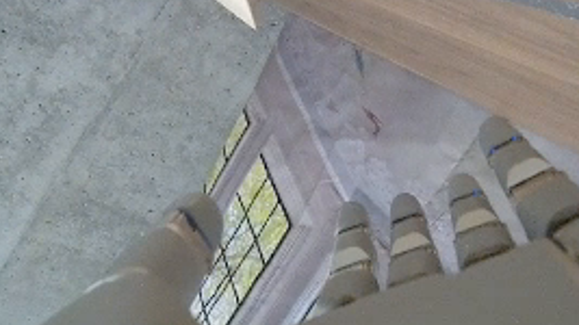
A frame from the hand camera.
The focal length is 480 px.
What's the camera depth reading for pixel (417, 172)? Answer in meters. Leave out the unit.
0.582

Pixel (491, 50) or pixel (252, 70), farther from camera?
pixel (252, 70)

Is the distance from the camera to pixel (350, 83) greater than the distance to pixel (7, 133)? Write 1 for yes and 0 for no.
0

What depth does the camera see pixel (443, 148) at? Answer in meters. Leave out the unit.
0.572

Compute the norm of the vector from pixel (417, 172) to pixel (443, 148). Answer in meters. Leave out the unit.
0.042

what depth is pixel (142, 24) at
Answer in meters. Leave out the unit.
0.904

